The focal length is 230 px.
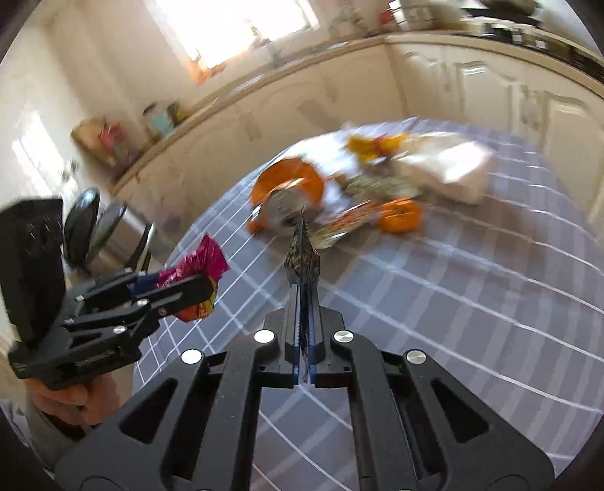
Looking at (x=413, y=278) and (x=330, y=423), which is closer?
(x=330, y=423)

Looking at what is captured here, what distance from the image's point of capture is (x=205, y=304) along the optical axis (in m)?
0.15

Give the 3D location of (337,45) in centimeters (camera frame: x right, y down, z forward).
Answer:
(20.4, -114.1, 106.0)

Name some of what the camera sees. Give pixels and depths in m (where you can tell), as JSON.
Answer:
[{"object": "pedal bin", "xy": [83, 223]}, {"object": "flat dark wrapper", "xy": [302, 257], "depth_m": 0.127}, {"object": "red-white packet", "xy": [350, 221], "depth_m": 0.212}, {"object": "magenta wrapper", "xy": [196, 264], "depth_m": 0.143}]

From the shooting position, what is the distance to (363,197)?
22.5cm

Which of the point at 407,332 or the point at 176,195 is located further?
the point at 176,195

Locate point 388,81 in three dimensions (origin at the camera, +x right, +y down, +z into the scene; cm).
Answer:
(46.5, -83.1, 101.7)

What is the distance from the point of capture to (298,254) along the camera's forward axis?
0.13 metres

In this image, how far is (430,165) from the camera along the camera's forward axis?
0.600 ft

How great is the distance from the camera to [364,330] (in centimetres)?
15.5

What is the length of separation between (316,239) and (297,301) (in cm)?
11.8

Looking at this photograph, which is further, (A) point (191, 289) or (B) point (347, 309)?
(B) point (347, 309)

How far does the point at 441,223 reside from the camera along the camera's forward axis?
0.18 meters

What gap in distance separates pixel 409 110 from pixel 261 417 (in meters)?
1.47

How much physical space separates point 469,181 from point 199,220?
15.05 inches

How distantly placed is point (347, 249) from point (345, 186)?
86 millimetres

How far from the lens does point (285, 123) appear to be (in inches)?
42.19

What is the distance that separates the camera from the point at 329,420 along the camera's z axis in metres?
0.12
